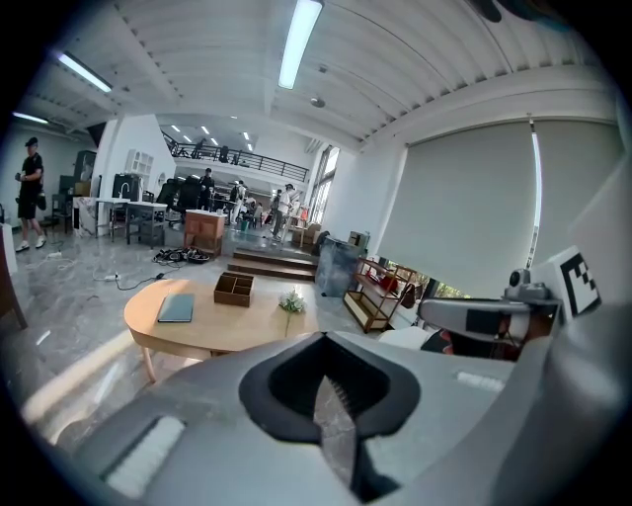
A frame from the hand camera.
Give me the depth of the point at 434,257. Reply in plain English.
Looks like 1.32 m.

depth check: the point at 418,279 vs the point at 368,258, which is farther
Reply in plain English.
The farther one is the point at 368,258.

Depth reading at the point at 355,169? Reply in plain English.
Roughly 2.67 m from the viewpoint.

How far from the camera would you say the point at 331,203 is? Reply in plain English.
Somewhere near 3.59 m.

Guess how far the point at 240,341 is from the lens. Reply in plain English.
Roughly 0.50 m from the viewpoint.

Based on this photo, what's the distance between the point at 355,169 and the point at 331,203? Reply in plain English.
~1.09 m

